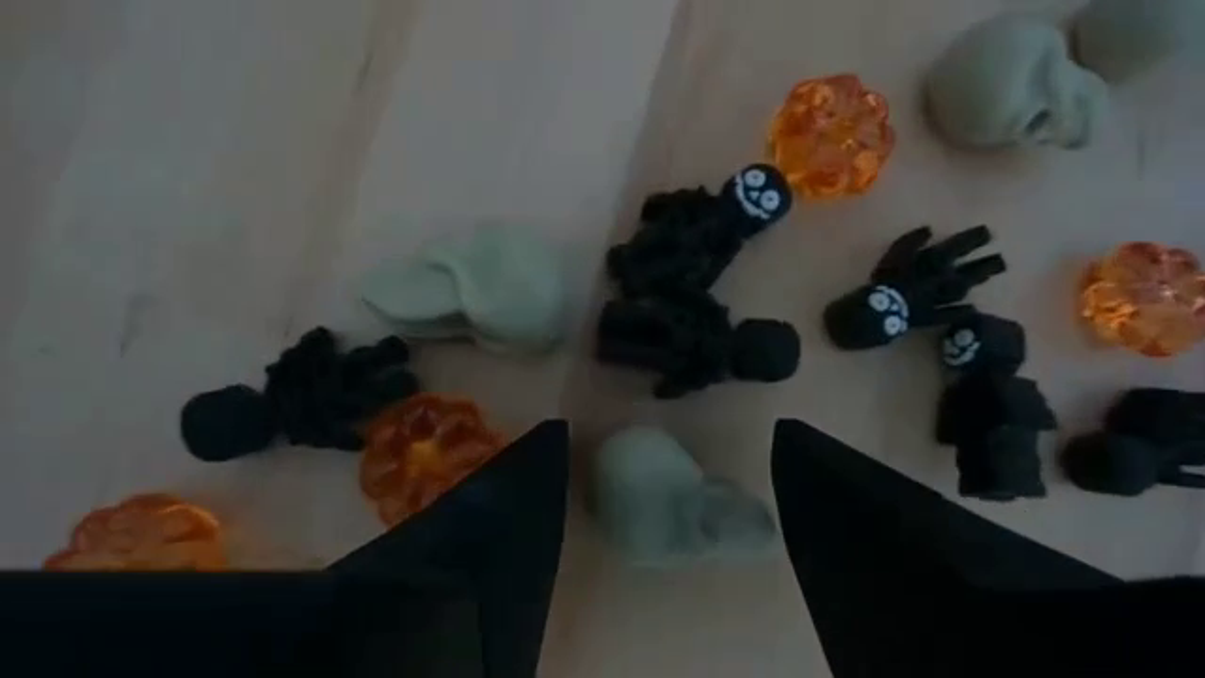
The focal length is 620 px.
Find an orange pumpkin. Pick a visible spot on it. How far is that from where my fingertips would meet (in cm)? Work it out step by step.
Where the fingertips would meet: at (662, 447), depth ≈ 10.9 cm
Orange pumpkin: at (433, 441), depth ≈ 9.9 cm
Ahead = object depth − fingertip depth = 9.9 − 10.9 = -1.0 cm
Right of the fingertips ≈ -3.8 cm
Down from the fingertips ≈ -0.3 cm
Straight-line distance = √(ahead² + right² + down²) = √((-1.0)² + (-3.8)² + (-0.3)²) = 3.9 cm
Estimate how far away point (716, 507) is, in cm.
9.8
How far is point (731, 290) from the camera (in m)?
0.115
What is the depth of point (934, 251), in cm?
11.3
